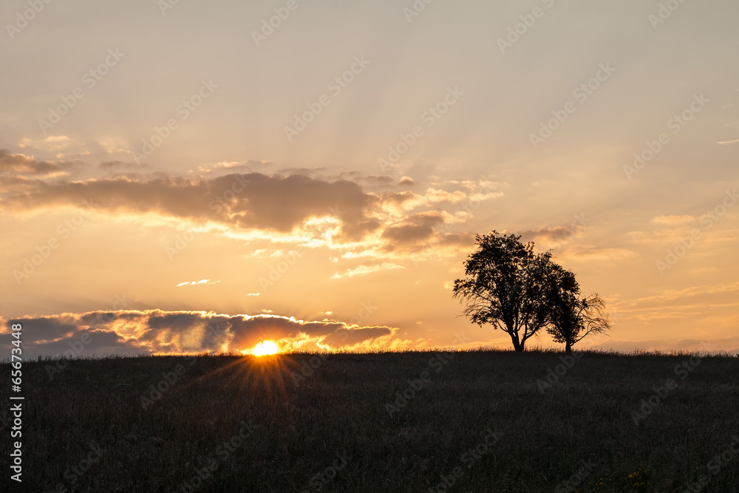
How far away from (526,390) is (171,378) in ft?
48.3

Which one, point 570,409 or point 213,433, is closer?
point 213,433

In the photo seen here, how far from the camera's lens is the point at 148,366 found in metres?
26.3

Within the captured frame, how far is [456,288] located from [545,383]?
71.7 feet

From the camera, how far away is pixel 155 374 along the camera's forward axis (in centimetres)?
2409

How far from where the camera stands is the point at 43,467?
37.1 ft

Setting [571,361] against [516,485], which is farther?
[571,361]

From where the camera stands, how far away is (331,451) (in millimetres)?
12414

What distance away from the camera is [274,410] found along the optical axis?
16.3 metres

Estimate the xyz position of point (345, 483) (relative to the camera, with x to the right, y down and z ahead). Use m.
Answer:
(-0.47, 4.62, 10.72)

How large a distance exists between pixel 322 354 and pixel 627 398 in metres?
18.4

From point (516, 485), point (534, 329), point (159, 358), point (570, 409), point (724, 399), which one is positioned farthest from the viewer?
point (534, 329)

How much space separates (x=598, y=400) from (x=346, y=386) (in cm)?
926

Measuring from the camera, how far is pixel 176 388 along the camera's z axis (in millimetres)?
20672

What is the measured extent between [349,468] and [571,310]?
35158 millimetres

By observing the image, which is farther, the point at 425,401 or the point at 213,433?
the point at 425,401

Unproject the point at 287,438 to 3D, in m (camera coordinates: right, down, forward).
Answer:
(-1.97, 4.59, 13.09)

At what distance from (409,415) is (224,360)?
16.2 metres

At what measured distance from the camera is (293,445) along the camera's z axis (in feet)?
41.8

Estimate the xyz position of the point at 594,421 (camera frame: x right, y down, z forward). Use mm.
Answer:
(6471, 5037, 15766)

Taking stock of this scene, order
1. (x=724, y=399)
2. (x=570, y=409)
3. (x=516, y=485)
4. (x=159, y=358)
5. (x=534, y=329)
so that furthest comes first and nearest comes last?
(x=534, y=329) > (x=159, y=358) > (x=724, y=399) > (x=570, y=409) > (x=516, y=485)

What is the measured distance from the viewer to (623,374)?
28.8 meters

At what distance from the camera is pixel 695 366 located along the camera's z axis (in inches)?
1277
